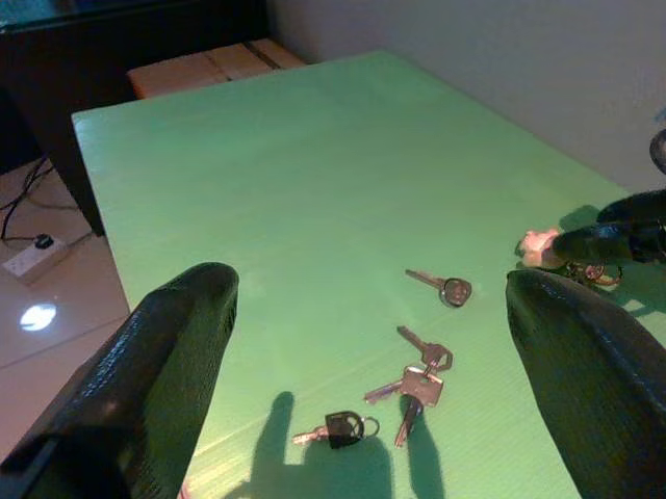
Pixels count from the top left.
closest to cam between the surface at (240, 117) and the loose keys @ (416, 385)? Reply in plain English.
The loose keys @ (416, 385), I think.
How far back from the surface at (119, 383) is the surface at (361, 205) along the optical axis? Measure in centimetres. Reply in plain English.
The surface at (361, 205) is farther by 34.5 centimetres.
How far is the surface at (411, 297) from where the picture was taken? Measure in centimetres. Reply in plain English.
33.1 centimetres from the camera.
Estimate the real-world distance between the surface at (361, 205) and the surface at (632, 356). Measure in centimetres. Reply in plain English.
Estimated: 34.6 centimetres.
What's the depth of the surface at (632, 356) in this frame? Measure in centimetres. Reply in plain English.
6.4 centimetres, roughly.
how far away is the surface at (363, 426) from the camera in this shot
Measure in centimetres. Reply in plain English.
About 26.1 centimetres.
